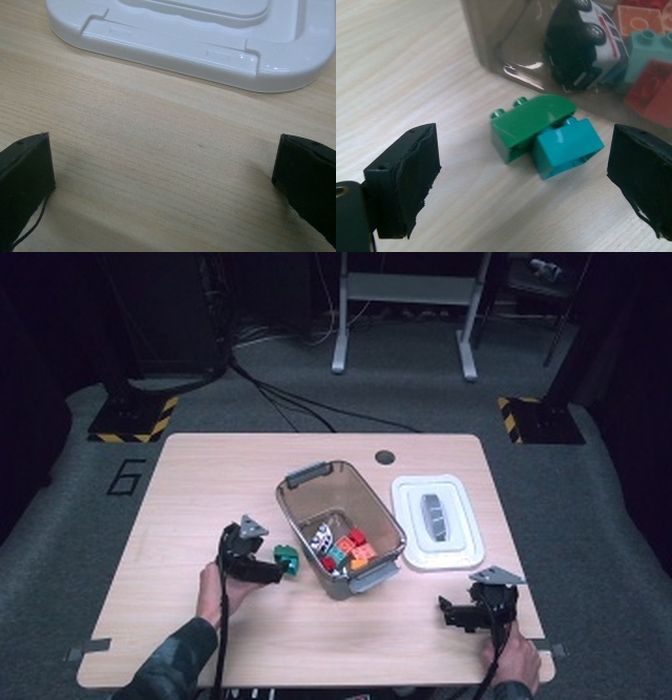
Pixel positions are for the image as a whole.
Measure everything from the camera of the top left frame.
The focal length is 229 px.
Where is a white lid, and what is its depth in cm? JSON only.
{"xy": [193, 47], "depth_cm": 11.8}
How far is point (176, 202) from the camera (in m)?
0.092
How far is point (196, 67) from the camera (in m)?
0.116
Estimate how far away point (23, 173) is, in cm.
6.3
